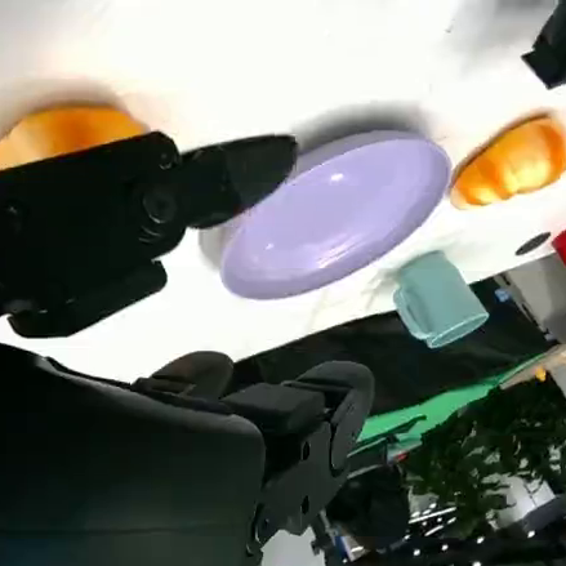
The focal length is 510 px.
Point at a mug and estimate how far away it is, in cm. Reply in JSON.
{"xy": [439, 308], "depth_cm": 57.3}
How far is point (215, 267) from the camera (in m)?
0.425
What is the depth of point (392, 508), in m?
3.498
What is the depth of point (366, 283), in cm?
60.4
